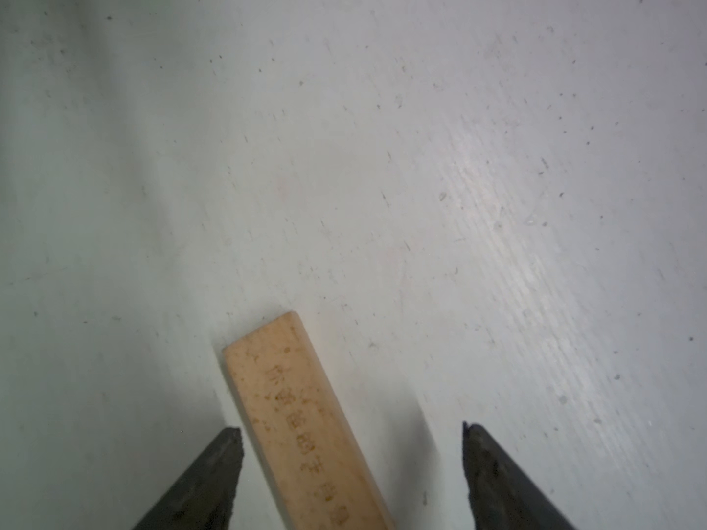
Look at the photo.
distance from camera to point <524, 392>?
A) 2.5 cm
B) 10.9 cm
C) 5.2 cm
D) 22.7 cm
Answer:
B)
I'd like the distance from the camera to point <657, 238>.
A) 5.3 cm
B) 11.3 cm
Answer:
B)
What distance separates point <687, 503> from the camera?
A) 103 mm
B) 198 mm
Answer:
A)
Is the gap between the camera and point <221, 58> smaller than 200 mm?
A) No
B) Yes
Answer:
B)
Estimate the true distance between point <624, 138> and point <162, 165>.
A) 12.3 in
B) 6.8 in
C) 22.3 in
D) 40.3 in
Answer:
B)
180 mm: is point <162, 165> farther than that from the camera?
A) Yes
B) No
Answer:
B)
